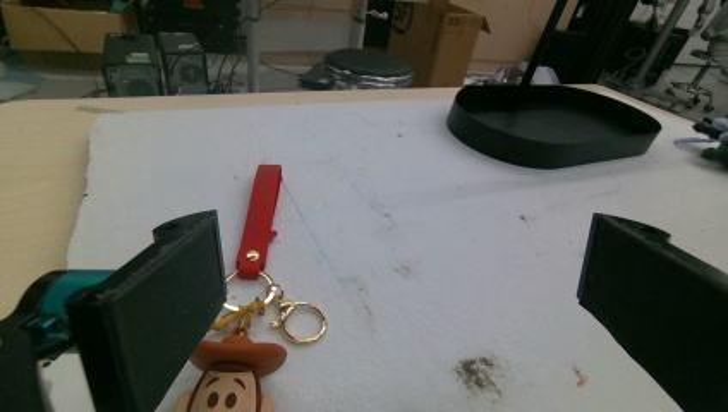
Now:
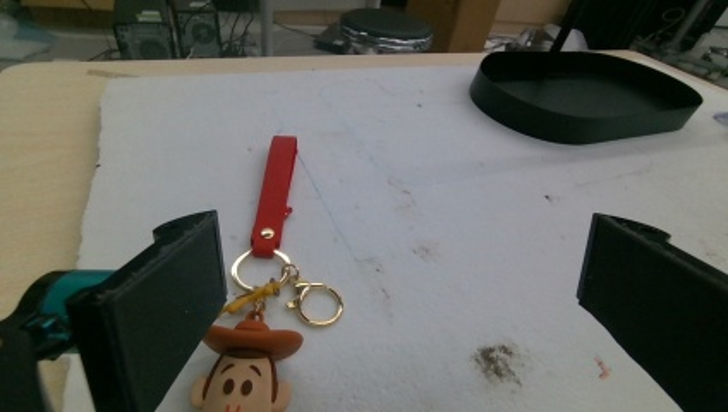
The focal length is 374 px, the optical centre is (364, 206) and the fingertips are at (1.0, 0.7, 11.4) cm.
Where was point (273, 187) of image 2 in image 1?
[258, 212]
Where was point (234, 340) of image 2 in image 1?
[220, 354]
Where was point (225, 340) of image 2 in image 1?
[211, 354]
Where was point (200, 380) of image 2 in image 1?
[184, 396]
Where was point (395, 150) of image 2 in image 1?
[377, 176]
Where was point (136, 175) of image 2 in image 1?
[123, 204]
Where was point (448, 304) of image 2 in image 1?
[430, 319]
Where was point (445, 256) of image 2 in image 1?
[426, 274]
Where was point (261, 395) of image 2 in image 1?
[246, 408]
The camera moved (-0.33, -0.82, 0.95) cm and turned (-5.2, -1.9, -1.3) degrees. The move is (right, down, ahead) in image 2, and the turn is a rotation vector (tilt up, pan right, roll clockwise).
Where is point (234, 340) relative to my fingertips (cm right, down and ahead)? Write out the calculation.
Same point in image 1: (220, 354)
Lens distortion: small
Corrected for the turn = (220, 354) rotated by (5.2, 1.9, 1.3) degrees = (235, 312)
Disparity in y = 312 − 340 = -28 px
Pixels from centre = 312 − 206 = 106 px
Depth = (focal length × move down − pixels from centre × move ahead) / disparity = (374 × (-0.82) − 106 × 0.95) / (-28) = (-306.68 − 100.7) / (-28) = -407.38 / (-28) = 14.5 cm
Right of the camera = (x − centre x) × depth / focal length = (234 − 364) × 14.5 / 374 = -5.0 cm
Down from the camera = (y − centre y) × depth / focal length = (340 − 206) × 14.5 / 374 = 5.2 cm
Offset = (right, down, depth) − fingertips = (-5.0, 5.2, 14.5) − (1.0, 0.7, 11.4) = (-6.0, 4.5, 3.1) cm
Between the fingers? no
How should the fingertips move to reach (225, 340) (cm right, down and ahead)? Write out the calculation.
Same point in image 1: (211, 354)
Lens distortion: small
Corrected for the turn = (211, 354) rotated by (5.2, 1.9, 1.3) degrees = (227, 311)
Disparity in y = 311 − 340 = -29 px
Pixels from centre = 311 − 206 = 105 px
Depth = (focal length × move down − pixels from centre × move ahead) / disparity = (374 × (-0.82) − 105 × 0.95) / (-29) = (-306.68 − 99.75) / (-29) = -406.43 / (-29) = 14.0 cm
Right of the camera = (x − centre x) × depth / focal length = (225 − 364) × 14.0 / 374 = -5.2 cm
Down from the camera = (y − centre y) × depth / focal length = (340 − 206) × 14.0 / 374 = 5.0 cm
Offset = (right, down, depth) − fingertips = (-5.2, 5.0, 14.0) − (1.0, 0.7, 11.4) = (-6.2, 4.3, 2.6) cm
Between the fingers? no
